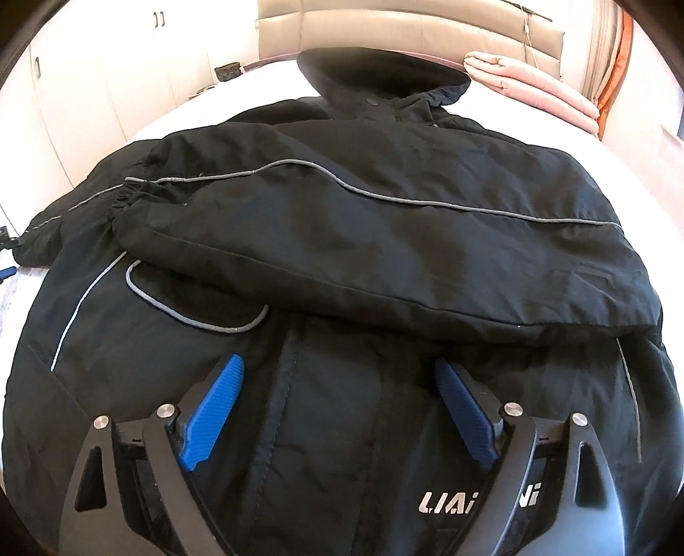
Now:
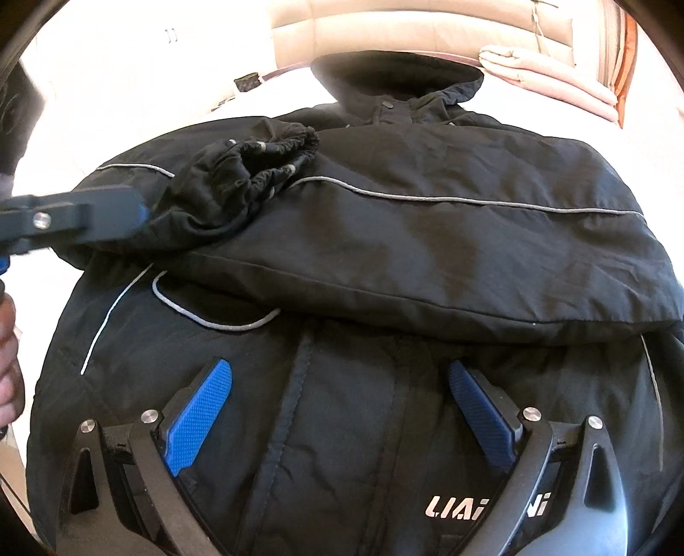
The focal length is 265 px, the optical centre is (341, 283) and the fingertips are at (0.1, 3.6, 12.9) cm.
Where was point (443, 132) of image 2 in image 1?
[429, 134]
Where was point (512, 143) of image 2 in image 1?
[496, 150]
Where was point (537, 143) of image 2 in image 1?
[520, 152]
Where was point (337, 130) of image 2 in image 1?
[322, 123]
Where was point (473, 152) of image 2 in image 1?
[458, 156]
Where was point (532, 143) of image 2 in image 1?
[514, 151]
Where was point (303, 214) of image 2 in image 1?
[291, 208]
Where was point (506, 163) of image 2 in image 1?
[489, 169]
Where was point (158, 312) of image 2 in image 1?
[134, 305]
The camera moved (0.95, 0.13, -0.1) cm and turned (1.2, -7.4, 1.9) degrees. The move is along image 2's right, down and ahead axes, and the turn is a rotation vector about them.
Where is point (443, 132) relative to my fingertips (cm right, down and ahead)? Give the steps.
Match in image 1: (429, 134)
Lens distortion: too large to triangulate
Depth ≈ 17.4 cm
Right of the camera ≈ 8.2 cm
Down from the camera ≈ -12.0 cm
From the fingertips = (right, down, depth) − fingertips = (8.2, -12.0, 17.4) − (0.1, 3.6, 12.9) = (8.1, -15.6, 4.5) cm
Between the fingers? no
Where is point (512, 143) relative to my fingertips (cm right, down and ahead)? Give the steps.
Match in image 1: (496, 150)
Lens distortion: too large to triangulate
Depth ≈ 16.1 cm
Right of the camera ≈ 14.2 cm
Down from the camera ≈ -11.6 cm
From the fingertips = (right, down, depth) − fingertips = (14.2, -11.6, 16.1) − (0.1, 3.6, 12.9) = (14.1, -15.2, 3.2) cm
Between the fingers? no
